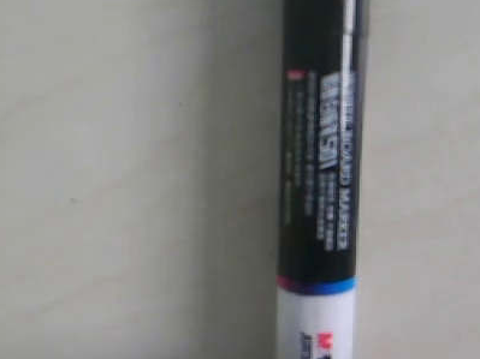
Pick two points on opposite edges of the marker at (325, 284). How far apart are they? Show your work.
Actual size ≈ 1.3 cm
Opposite edges: (278, 283), (355, 285)
Size in pixels = sqrt((355 - 278)^2 + (285 - 283)^2) = 77 px
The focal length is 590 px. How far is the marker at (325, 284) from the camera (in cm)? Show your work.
Distance = focal length * actual size / size in pixels = 590 * 1.3 / 77 = 10.0 cm
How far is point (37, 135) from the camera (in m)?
0.115
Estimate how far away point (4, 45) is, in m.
0.110
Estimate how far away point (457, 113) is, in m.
0.115
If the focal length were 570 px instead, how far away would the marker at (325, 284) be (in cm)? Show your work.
Distance = focal length * actual size / size in pixels = 570 * 1.3 / 77 = 9.6 cm
